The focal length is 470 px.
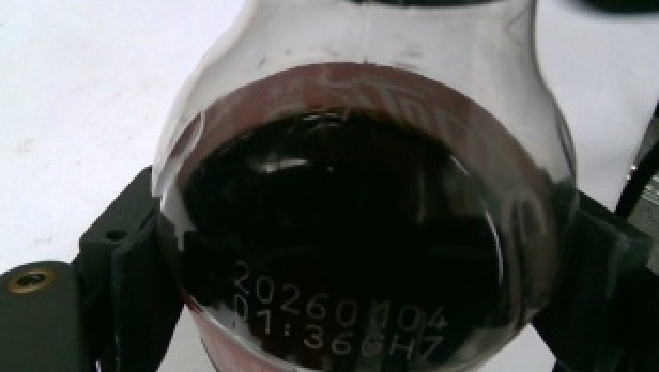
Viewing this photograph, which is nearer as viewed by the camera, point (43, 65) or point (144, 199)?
point (144, 199)

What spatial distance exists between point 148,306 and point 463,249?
53mm

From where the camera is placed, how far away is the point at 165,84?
0.285m

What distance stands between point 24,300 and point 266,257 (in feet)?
0.118

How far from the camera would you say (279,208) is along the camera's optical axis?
0.066 metres

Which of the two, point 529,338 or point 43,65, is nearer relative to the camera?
point 529,338

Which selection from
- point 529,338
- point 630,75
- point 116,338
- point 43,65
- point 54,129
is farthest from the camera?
point 630,75

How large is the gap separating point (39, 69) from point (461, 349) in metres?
0.310

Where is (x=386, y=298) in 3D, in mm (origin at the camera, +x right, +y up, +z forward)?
(8, -16, 67)

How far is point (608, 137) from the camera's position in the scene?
278 mm

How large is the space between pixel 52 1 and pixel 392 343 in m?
0.367

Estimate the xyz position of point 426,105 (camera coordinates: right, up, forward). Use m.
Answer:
(0.013, 0.011, 0.064)

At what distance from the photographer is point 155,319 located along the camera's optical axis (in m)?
0.081

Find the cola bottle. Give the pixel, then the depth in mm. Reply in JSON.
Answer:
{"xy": [347, 249], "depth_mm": 65}

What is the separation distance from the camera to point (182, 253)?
76mm

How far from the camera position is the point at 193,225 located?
0.073 meters

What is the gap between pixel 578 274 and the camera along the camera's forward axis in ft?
0.275

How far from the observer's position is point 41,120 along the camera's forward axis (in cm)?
26.0
